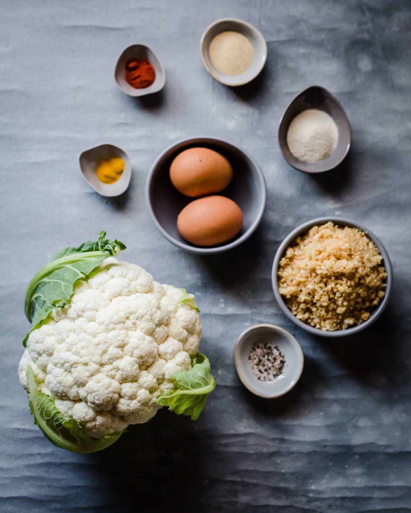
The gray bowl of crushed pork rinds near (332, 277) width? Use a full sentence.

For the gray bowl of crushed pork rinds near (332, 277), the width is 0.105 m.

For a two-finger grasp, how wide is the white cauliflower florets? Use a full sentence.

To fit around the white cauliflower florets, the fingers should spread 0.131 m.

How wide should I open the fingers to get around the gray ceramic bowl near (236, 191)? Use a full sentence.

To grasp the gray ceramic bowl near (236, 191), the gripper must open about 0.104 m.

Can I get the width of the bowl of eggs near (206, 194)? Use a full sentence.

In reality, the bowl of eggs near (206, 194) is 0.105 m wide.

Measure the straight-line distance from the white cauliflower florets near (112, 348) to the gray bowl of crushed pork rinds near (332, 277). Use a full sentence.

The 3D distance between the white cauliflower florets near (112, 348) and the gray bowl of crushed pork rinds near (332, 277) comes to 0.192 m.

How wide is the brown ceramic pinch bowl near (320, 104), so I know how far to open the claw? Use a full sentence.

For the brown ceramic pinch bowl near (320, 104), the width is 0.066 m.

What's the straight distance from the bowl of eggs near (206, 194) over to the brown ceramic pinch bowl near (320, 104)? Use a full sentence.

The brown ceramic pinch bowl near (320, 104) lies at a distance from the bowl of eggs near (206, 194) of about 0.137 m.

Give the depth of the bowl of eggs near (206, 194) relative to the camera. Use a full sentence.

Measured from the camera, the bowl of eggs near (206, 194) is 0.548 m away.

